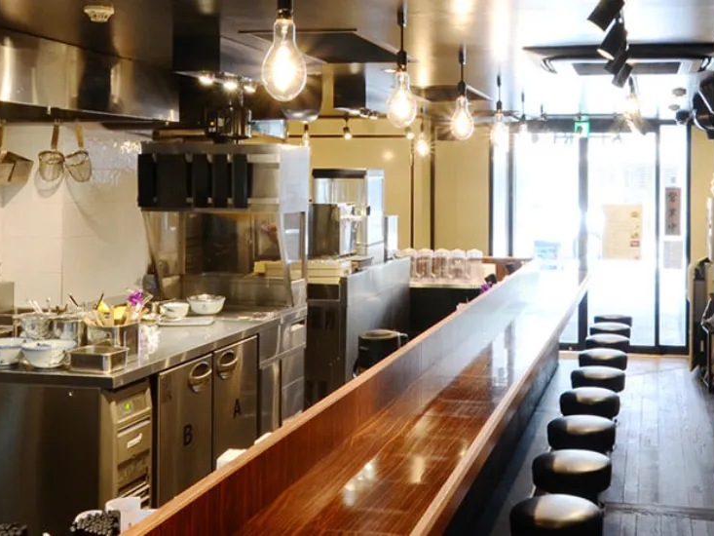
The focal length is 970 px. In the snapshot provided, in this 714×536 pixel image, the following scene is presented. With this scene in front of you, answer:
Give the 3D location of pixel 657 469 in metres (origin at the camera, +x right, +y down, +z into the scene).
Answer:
(2.11, 1.41, 6.76)

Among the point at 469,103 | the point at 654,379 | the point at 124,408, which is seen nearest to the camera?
the point at 124,408

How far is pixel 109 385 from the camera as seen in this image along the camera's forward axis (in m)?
4.48

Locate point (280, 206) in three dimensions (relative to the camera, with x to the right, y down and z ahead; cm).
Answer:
(-53, -43, 668)

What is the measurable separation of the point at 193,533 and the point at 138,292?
130 inches

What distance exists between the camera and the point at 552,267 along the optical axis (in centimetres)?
1059

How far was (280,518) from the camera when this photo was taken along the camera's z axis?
103 inches

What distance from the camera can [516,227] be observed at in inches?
482

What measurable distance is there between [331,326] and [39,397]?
3529mm

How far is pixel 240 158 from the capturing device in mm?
6555

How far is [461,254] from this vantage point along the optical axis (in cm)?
994

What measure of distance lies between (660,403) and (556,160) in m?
4.20

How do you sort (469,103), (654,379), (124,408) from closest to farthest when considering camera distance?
(124,408) → (469,103) → (654,379)

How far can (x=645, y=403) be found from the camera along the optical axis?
8920 millimetres

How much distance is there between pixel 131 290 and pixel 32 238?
807 millimetres

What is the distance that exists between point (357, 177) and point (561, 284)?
2.17 metres

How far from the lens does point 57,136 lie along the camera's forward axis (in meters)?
6.49

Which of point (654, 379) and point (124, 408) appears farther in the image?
point (654, 379)

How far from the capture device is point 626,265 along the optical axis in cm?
1202

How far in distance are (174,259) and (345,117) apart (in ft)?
11.0

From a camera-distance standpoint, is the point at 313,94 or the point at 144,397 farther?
the point at 313,94

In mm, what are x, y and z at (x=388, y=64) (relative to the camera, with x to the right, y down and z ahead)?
(194, -1261, 6025)
